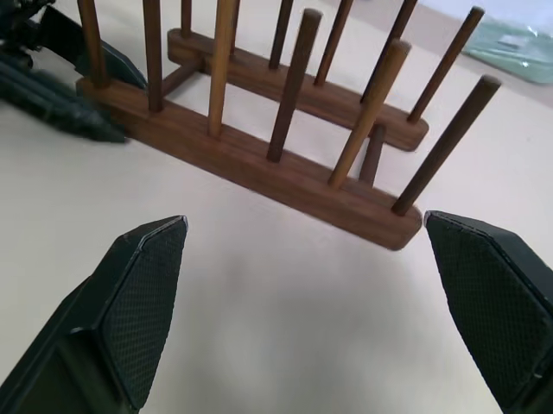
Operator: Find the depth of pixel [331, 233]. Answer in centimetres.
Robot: It's about 19.3 cm away.
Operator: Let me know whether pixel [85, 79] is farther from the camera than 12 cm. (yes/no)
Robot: Yes.
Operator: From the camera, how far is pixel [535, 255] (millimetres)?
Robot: Somewhere near 68 mm.
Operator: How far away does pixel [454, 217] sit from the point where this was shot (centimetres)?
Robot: 9.1 cm, roughly.
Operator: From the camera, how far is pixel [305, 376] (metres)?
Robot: Roughly 0.133 m from the viewpoint.
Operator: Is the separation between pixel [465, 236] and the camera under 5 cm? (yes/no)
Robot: No.
